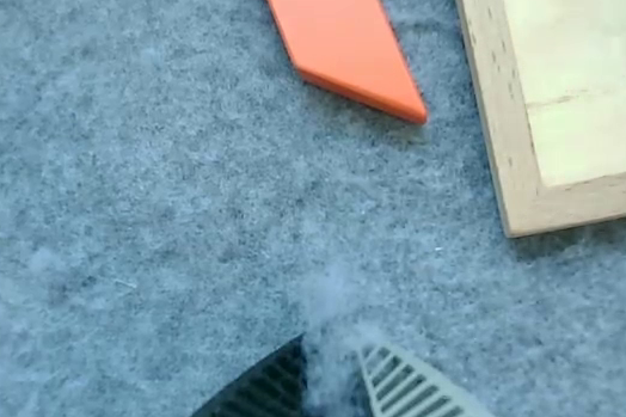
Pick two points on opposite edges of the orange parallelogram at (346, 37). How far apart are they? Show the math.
True span: about 2.5 cm
Endpoints: (291, 61), (388, 20)
Span in pixels = sqrt((388 - 291)^2 + (61 - 20)^2) = 105 px
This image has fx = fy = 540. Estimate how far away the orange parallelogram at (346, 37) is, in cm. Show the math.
Depth = focal length * true span / span in pixels = 540 * 2.5 / 105 = 12.9 cm
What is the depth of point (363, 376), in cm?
11.2
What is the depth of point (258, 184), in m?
0.14
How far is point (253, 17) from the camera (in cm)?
14.1
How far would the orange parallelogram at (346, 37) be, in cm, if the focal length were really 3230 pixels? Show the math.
Depth = focal length * true span / span in pixels = 3230 * 2.5 / 105 = 76.9 cm
